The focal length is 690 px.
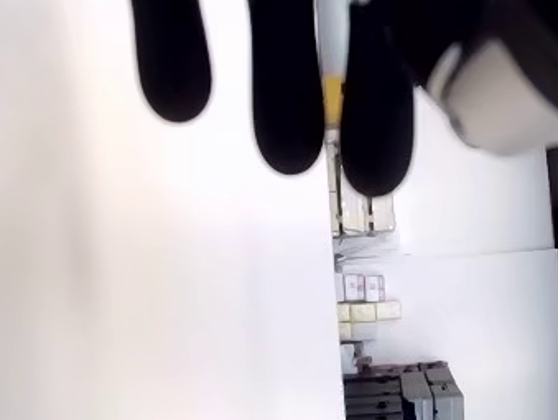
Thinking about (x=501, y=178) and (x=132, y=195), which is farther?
(x=501, y=178)

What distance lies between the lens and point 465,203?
4.104 m

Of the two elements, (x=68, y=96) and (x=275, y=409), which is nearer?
(x=68, y=96)

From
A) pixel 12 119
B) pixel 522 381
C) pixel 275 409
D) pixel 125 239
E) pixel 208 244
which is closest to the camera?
pixel 12 119

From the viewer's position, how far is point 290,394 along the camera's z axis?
1.193ft

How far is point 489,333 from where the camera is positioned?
13.370 ft

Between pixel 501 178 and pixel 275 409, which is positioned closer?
pixel 275 409

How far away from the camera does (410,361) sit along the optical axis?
13.414 feet

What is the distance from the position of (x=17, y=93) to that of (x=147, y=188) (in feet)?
0.221

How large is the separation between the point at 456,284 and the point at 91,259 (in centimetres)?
414.3

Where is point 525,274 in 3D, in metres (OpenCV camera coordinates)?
(1.514, 0.413, 4.074)

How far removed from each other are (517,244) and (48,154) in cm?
423.8

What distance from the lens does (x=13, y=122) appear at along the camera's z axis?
0.351ft

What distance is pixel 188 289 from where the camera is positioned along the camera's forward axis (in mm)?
203

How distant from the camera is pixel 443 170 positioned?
411.7 cm

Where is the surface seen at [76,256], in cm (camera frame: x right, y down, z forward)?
(-4.0, 0.9, 12.9)

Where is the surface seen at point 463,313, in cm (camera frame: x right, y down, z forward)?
(111.2, 64.5, 409.0)

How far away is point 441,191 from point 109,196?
13.449 feet

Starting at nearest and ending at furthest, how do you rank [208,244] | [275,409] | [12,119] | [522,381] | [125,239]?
[12,119]
[125,239]
[208,244]
[275,409]
[522,381]

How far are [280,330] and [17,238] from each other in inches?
10.14

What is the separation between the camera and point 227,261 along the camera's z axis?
0.256m

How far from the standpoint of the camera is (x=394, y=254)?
4.123 metres

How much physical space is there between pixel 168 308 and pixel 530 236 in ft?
13.757
